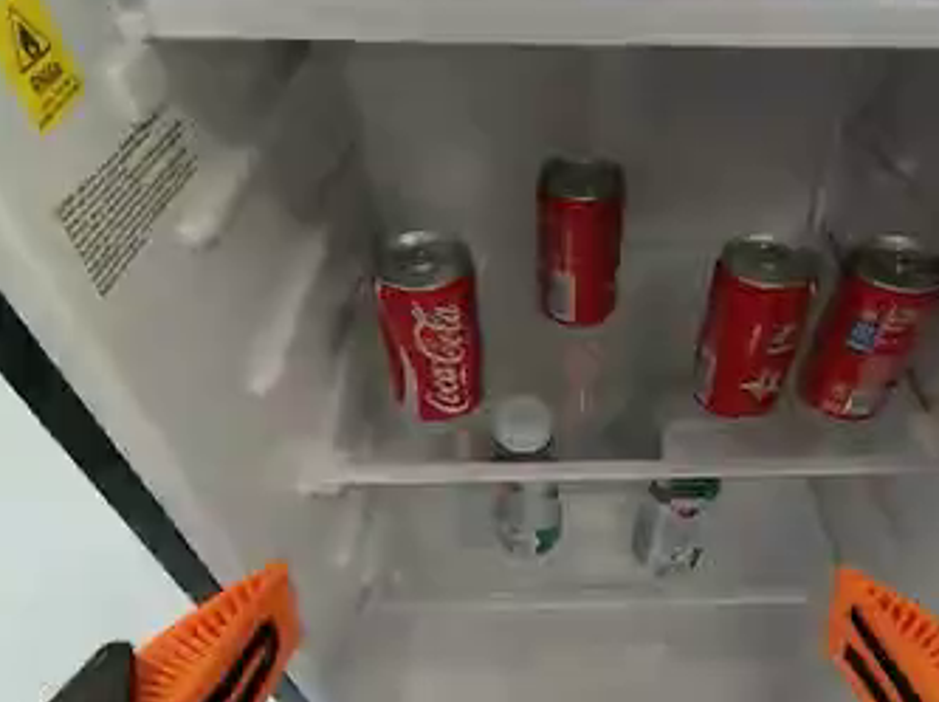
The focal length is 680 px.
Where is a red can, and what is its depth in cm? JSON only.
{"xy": [757, 300], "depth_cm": 36.1}
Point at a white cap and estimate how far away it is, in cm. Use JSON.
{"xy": [520, 424], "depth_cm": 47.2}
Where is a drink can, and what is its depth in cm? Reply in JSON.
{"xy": [669, 517], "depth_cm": 49.2}
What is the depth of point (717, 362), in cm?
39.9
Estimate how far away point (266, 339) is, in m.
0.34
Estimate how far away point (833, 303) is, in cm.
39.1
